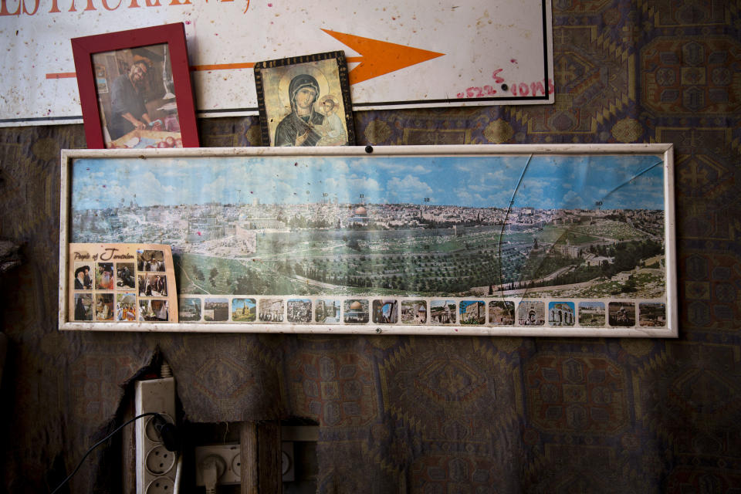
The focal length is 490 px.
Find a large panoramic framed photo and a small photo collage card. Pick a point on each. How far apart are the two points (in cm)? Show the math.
Large panoramic framed photo: at (388, 237), depth ≈ 70.4 cm
Small photo collage card: at (121, 283), depth ≈ 72.1 cm
Offset across the image ≈ 40.1 cm
Depth offset = 72.1 - 70.4 = 1.7 cm
Distance = √(offset across the image² + depth offset²) = √(40.1² + 1.7²) = 40.1 cm
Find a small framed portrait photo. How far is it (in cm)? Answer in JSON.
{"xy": [137, 89], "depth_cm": 72.7}
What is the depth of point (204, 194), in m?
0.722
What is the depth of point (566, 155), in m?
0.694
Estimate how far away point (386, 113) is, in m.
0.716
